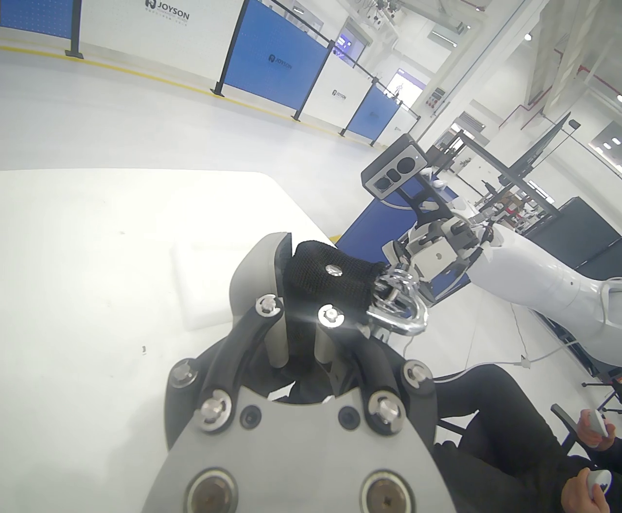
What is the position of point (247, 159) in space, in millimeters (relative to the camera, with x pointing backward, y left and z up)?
(-2254, 529, 948)

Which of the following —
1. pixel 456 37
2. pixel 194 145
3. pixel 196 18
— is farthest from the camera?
pixel 456 37

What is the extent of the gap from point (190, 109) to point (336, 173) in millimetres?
1941

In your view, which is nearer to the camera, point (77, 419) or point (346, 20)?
point (77, 419)

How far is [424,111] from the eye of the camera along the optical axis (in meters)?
4.808

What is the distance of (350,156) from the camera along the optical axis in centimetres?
430.8

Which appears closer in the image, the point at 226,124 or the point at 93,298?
the point at 93,298

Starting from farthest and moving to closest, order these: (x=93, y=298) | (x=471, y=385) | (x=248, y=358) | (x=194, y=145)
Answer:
(x=194, y=145) → (x=471, y=385) → (x=93, y=298) → (x=248, y=358)

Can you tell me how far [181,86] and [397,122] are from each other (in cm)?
487.1

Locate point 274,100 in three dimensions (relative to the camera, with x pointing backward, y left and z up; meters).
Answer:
(-3.453, 0.418, 2.368)

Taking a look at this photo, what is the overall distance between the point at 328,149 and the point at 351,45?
2068 millimetres

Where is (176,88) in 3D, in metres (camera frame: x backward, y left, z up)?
(-2.503, 1.414, 1.894)

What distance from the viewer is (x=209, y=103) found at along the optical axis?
2.681 m

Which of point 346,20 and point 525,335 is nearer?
point 525,335

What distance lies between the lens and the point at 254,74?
3.011 meters

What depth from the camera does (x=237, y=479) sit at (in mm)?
49

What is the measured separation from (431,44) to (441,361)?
19.819 ft

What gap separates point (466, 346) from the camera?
81.92 inches

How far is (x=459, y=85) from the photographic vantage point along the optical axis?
13.192 feet

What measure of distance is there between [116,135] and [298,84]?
289.8 cm

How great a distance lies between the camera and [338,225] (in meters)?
2.311

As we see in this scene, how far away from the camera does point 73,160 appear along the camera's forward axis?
121.6 cm

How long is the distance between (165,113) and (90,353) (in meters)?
2.478
